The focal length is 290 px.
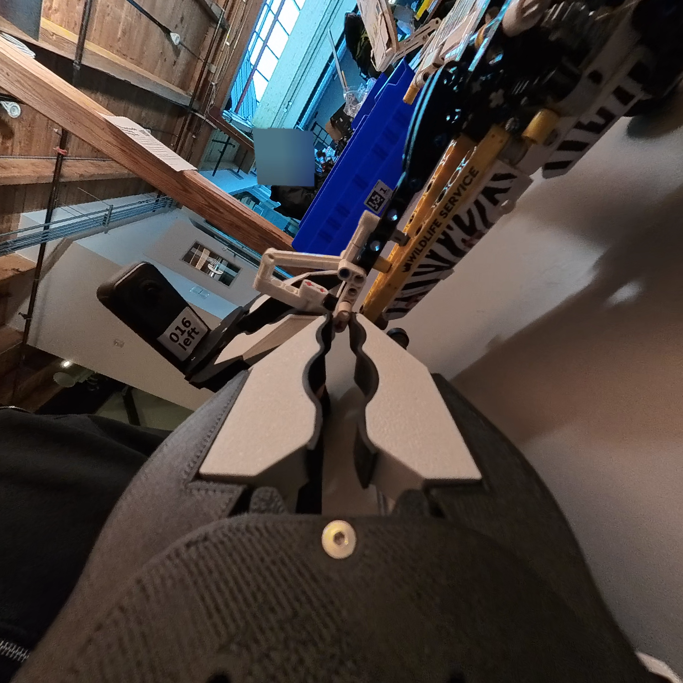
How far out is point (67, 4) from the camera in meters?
2.57

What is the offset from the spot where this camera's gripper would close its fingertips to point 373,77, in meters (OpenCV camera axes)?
(0.183, -1.503, 1.496)

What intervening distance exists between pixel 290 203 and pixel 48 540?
2201 millimetres

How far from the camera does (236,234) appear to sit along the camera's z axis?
1.82m

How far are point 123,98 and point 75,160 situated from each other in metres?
0.99

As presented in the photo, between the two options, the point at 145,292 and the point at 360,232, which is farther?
the point at 145,292

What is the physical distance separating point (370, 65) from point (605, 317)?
220.0 centimetres

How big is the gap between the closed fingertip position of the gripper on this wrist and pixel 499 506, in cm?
11.1

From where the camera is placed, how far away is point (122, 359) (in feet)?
12.97

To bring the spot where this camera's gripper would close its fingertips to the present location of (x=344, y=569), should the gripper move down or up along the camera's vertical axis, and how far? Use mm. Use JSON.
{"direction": "down", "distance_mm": 51}

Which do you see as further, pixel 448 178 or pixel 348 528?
pixel 448 178

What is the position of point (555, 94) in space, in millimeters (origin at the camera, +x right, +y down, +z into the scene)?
(67, -77, 90)

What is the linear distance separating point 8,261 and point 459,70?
192.53 inches

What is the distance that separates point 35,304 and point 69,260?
2.407ft

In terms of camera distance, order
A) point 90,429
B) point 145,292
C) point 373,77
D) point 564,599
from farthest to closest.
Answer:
point 373,77, point 90,429, point 145,292, point 564,599

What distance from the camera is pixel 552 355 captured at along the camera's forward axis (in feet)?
0.41

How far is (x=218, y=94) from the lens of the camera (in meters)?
4.84

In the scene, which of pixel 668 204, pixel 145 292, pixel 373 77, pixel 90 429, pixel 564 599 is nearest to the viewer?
pixel 564 599

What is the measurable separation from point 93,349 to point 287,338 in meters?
4.93

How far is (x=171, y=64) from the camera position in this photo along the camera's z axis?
4102 mm

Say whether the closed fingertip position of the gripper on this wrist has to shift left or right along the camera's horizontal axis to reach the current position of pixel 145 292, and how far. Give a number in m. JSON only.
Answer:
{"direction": "left", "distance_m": 0.149}

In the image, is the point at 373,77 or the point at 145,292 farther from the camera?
the point at 373,77

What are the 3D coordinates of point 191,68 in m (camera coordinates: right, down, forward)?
(-2.368, -4.311, 4.525)

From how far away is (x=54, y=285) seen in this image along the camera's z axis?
3.46 metres

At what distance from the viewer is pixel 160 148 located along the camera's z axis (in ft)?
5.46

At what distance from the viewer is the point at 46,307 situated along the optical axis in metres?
3.54

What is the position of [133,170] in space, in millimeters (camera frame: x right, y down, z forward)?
(-1181, -970, 1625)
